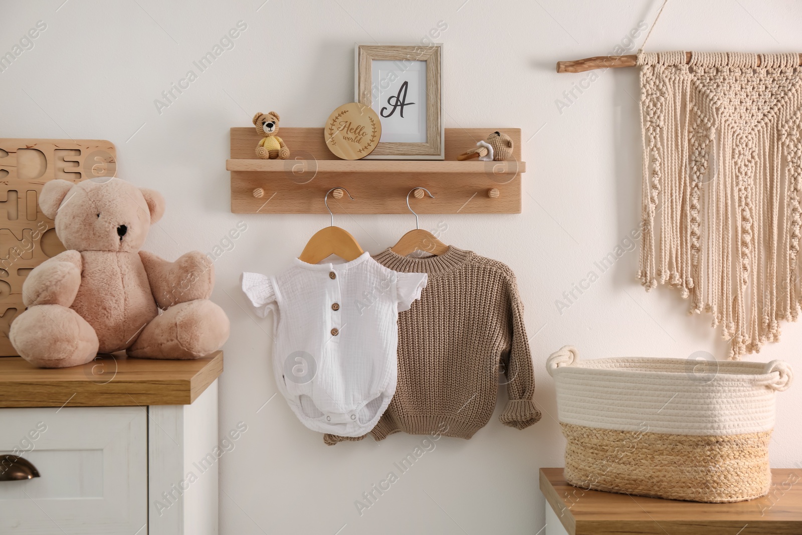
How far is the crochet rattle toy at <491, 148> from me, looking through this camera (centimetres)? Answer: About 106.9 centimetres
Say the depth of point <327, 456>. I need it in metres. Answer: About 1.129 metres
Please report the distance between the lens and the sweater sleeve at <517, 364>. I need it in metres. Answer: About 1.073 metres
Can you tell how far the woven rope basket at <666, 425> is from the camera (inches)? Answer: About 37.7 inches
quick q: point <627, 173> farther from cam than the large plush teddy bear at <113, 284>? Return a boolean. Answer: True
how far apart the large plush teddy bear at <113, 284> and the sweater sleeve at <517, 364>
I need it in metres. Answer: About 0.652 metres
